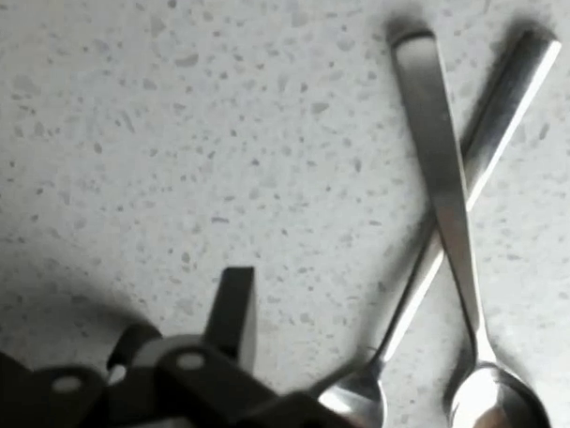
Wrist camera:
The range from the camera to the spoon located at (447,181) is 19.1 cm.
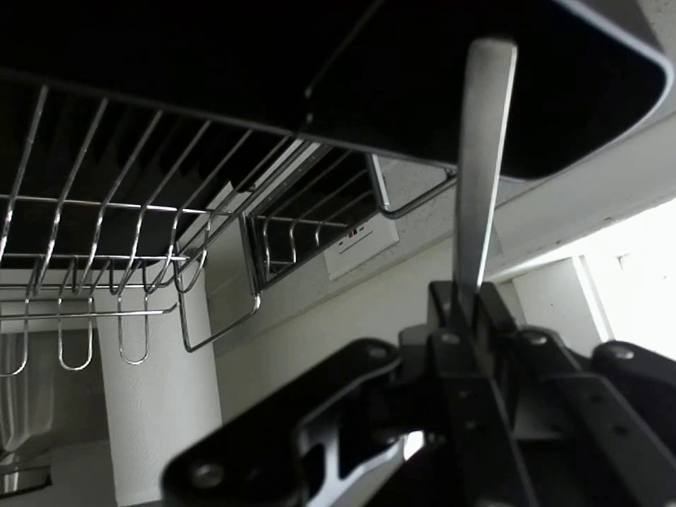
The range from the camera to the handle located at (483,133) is 13.1 cm.
